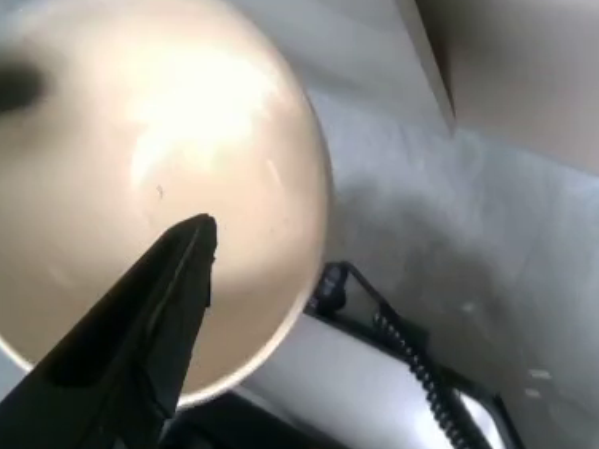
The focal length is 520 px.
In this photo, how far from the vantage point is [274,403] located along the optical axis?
19.17 inches

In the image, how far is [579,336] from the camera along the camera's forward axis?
1.902 ft

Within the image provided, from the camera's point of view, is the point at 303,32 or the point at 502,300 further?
the point at 502,300

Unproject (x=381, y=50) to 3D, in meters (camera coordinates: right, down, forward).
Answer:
(0.056, -0.118, 0.351)

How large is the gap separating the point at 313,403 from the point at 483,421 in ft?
0.500

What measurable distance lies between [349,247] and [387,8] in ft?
1.501

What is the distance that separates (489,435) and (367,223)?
35.8cm

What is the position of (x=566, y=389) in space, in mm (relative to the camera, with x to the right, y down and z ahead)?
(320, 199, 578)

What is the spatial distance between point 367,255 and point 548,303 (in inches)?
9.55

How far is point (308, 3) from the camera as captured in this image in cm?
32.5

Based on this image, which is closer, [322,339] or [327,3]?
[327,3]

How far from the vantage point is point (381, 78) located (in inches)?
16.40

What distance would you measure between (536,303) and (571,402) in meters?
0.124

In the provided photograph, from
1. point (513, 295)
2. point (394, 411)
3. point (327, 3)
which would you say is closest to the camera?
point (327, 3)

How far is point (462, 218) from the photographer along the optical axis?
65.4 cm

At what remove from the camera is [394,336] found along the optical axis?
449mm

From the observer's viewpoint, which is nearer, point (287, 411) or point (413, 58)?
point (413, 58)

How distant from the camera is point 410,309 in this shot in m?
0.670

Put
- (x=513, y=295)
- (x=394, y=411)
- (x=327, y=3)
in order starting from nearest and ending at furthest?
(x=327, y=3)
(x=394, y=411)
(x=513, y=295)

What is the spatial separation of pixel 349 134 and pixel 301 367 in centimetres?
36.8

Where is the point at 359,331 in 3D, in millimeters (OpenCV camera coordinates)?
(54, 97, 462)

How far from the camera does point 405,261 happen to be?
680 millimetres

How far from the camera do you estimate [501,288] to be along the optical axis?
2.048ft
